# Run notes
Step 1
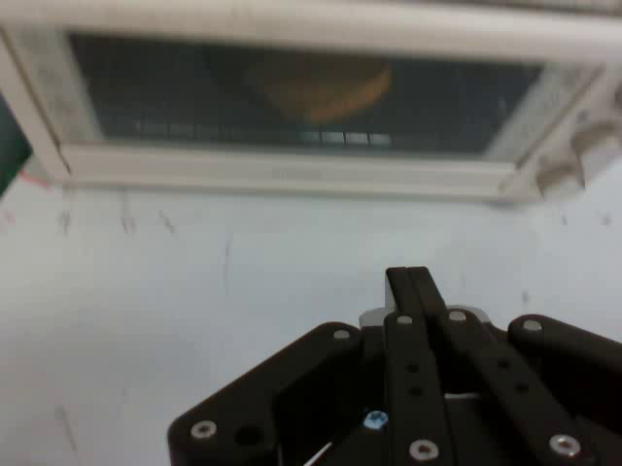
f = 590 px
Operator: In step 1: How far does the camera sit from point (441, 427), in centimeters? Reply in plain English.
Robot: Its depth is about 10 cm.
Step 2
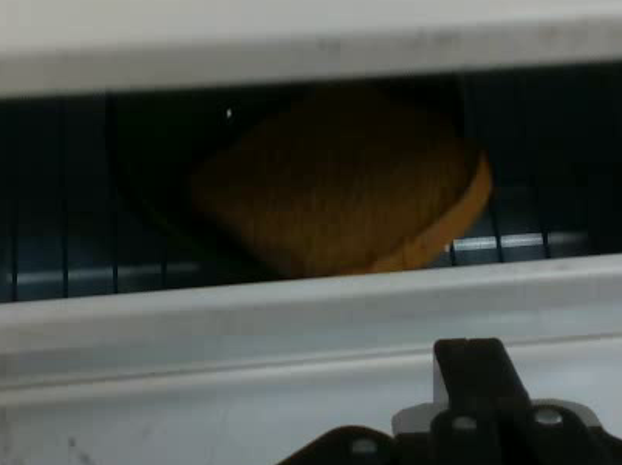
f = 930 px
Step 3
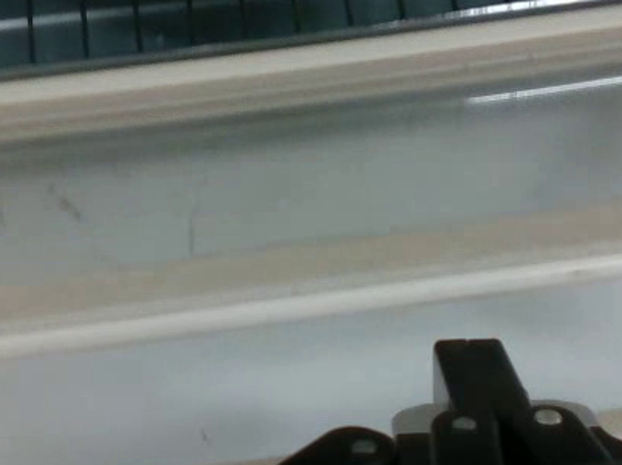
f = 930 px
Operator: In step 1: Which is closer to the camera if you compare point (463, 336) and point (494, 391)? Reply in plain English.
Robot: Point (494, 391), it seems.
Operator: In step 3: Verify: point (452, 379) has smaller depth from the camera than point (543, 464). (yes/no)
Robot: no
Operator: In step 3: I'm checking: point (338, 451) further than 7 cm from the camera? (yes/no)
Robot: yes
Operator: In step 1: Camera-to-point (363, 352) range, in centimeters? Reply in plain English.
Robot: Estimated at 14 cm.
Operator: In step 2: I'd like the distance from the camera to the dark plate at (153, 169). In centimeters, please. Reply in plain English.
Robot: Around 41 cm.
